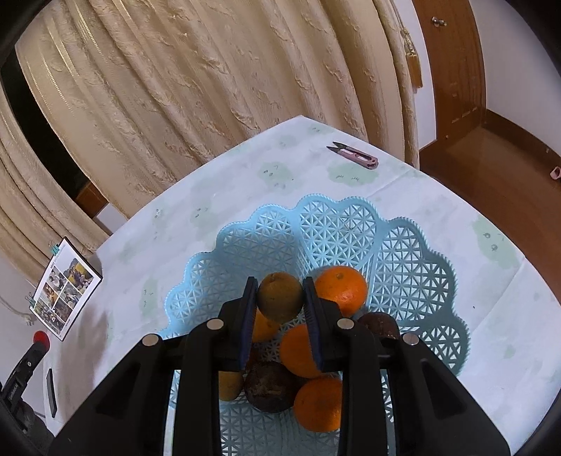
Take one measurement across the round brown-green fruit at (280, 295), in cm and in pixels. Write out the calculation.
Physical size: about 2.8 cm
Edge pixels: (268, 318), (292, 275)
Size in pixels = sqrt((292 - 268)^2 + (318 - 275)^2) = 49 px
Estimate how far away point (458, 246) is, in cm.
14.5
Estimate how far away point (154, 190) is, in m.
0.648
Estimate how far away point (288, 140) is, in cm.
39.0
